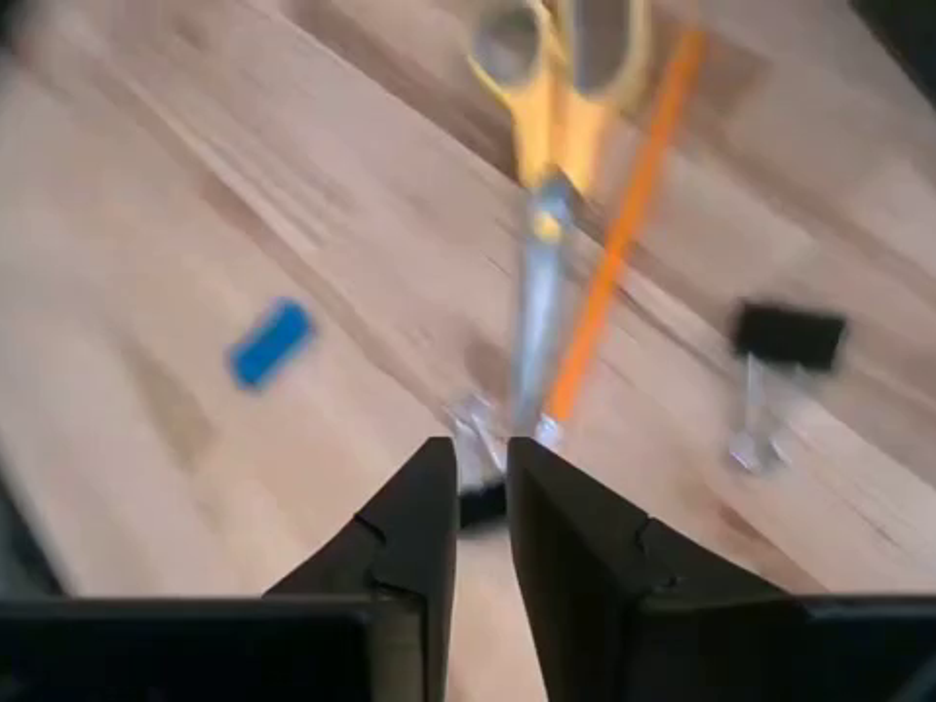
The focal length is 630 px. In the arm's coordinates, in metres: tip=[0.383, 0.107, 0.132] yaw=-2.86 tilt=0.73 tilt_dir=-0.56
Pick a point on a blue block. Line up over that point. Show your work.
Blue block: pixel (281, 334)
Where the gripper would land: (654, 458)
Error right in the picture ~ -0.166 m
Error up in the picture ~ 0.056 m
Picture right, in the arm's axes = (cos(yaw), sin(yaw)) = (cos(-2.86), sin(-2.86)) = (-0.961, -0.278)
Picture up, in the arm's axes = (-sin(yaw), cos(yaw)) = (0.278, -0.961)
Move = error right * picture right + error up * picture up = -0.166 * (-0.961, -0.278) + 0.056 * (0.278, -0.961) = (0.175, -0.008) m
Goal = tip + move = (0.383, 0.107) + (0.175, -0.008) = (0.558, 0.099) m
Length of the move = sqrt(0.175**2 + (-0.008)**2) = 0.175 m
Lined up to begin with (within 0.02 m)? 0.175 >= 0.02, so no
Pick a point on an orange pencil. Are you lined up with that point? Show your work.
Orange pencil: pixel (683, 65)
Where the gripper would land: (654, 458)
Error right in the picture ~ 0.018 m
Error up in the picture ~ 0.146 m
Picture right, in the arm's axes = (cos(yaw), sin(yaw)) = (cos(-2.86), sin(-2.86)) = (-0.961, -0.278)
Picture up, in the arm's axes = (-sin(yaw), cos(yaw)) = (0.278, -0.961)
Move = error right * picture right + error up * picture up = 0.018 * (-0.961, -0.278) + 0.146 * (0.278, -0.961) = (0.023, -0.145) m
Goal = tip + move = (0.383, 0.107) + (0.023, -0.145) = (0.406, -0.038) m
Length of the move = sqrt(0.023**2 + (-0.145)**2) = 0.147 m
Lined up (within 0.02 m)? 0.147 >= 0.02, so no
